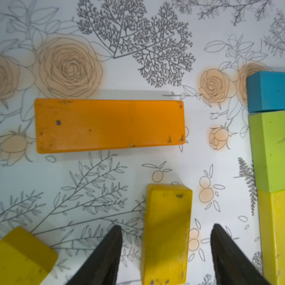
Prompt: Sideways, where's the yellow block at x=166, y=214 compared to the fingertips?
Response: The horizontal offset in the image from the tool tip to the yellow block at x=166, y=214 is 2 millimeters to the right.

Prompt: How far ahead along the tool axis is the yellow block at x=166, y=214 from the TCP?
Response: The gripper's remaining advance to be level with the yellow block at x=166, y=214 is 12 millimeters.

